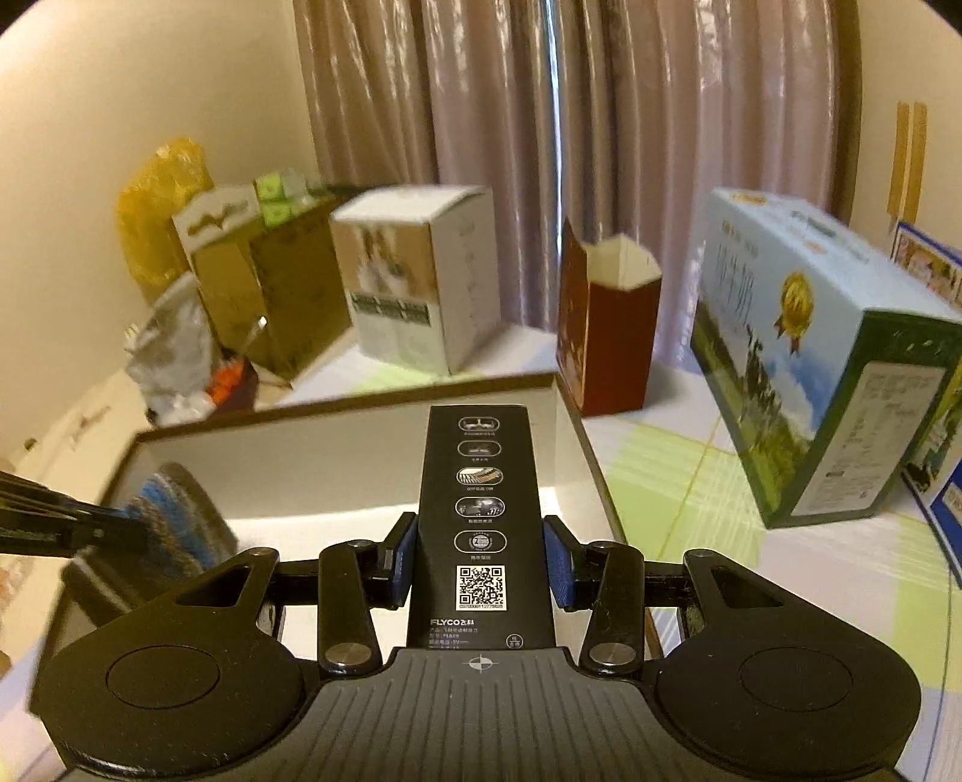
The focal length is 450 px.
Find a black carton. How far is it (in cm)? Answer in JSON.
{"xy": [479, 590], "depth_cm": 10.1}
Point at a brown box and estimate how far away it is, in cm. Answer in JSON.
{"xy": [612, 278], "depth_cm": 35.3}
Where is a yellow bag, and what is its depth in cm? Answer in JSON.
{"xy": [175, 175], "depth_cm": 101.4}
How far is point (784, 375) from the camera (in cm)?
27.9
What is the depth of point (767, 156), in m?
0.840
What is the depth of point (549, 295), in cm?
141.7
